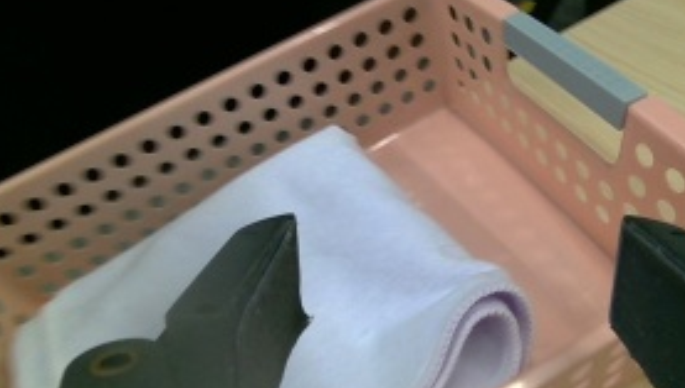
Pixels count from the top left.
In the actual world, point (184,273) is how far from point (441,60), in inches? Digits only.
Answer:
7.1
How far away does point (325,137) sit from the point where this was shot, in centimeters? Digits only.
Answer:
27.7
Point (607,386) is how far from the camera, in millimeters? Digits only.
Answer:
179
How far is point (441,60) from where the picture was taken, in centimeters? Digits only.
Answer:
31.1
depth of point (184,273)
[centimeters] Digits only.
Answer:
25.7
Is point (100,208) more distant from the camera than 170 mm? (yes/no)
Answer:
Yes.
